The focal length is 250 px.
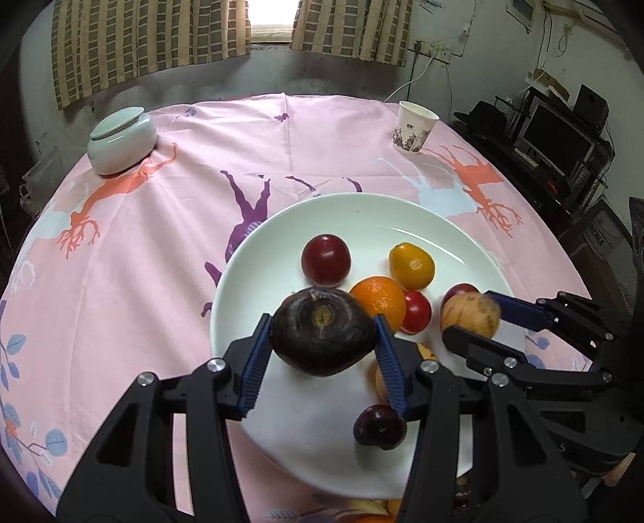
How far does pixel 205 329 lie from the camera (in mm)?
170

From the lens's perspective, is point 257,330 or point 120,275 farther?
point 120,275

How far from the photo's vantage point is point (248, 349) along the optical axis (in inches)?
3.54

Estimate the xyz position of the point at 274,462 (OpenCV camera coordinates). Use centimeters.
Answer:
(-2.6, 11.1, 9.7)

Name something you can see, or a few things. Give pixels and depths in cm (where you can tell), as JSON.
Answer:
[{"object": "small red fruit", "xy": [417, 312], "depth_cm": 17.0}, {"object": "pale lidded jar", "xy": [121, 139]}, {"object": "yellow fruit", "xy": [411, 266], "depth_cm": 18.8}, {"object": "white plate", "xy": [362, 217], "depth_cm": 23.9}, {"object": "dark purple fruit", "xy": [322, 338], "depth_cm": 10.1}, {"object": "orange", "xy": [378, 302], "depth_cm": 15.4}]

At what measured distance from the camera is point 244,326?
16.1cm

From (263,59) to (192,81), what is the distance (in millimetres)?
308

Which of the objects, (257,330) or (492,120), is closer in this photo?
(257,330)

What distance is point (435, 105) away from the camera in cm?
100.2

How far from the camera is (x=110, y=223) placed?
0.222m

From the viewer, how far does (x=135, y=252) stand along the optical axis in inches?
8.01

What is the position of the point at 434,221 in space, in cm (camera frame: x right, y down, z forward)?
(11.7, -3.6, 23.7)

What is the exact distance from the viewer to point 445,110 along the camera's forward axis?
1030 mm

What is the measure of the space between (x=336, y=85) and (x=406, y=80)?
33.9 centimetres

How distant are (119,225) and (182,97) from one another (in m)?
0.889

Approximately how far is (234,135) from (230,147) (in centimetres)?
4.4

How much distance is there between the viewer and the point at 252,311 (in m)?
0.171

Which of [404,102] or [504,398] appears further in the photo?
[404,102]
